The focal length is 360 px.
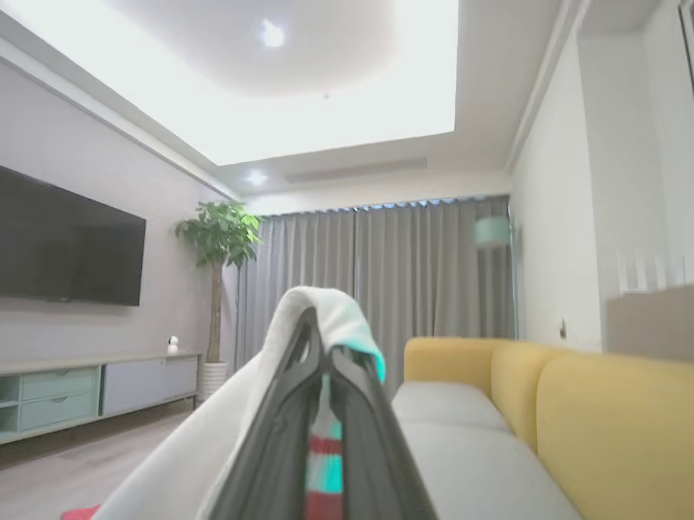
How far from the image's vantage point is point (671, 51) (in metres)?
1.419

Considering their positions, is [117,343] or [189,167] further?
[189,167]

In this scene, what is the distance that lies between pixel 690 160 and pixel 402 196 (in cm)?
266.1

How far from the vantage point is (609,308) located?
1460mm

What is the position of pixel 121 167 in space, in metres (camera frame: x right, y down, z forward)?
(-1.763, -0.730, 2.727)

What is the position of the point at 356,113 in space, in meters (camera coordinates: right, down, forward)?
(0.065, -1.127, 2.862)

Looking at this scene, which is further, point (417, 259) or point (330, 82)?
point (417, 259)

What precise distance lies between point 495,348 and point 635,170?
1.441m

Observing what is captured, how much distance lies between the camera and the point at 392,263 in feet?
12.567

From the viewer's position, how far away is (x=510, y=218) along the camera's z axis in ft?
12.091

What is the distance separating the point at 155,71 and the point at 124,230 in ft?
3.729

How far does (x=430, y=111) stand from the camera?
285.0cm

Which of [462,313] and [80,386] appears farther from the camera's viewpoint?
[462,313]

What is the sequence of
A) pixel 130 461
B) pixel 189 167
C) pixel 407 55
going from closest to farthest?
pixel 130 461 < pixel 407 55 < pixel 189 167

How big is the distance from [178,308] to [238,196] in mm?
1733

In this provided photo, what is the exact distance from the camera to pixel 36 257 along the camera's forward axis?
6.423 ft

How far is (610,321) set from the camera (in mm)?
1438

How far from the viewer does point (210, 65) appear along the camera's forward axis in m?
2.297

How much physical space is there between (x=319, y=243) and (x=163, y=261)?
1.672 meters

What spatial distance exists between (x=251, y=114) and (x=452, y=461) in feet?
8.896

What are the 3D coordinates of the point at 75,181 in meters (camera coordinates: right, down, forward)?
(-1.852, -0.541, 2.336)

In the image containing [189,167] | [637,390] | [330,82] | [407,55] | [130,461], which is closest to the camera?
[637,390]

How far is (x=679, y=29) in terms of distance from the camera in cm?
136.3
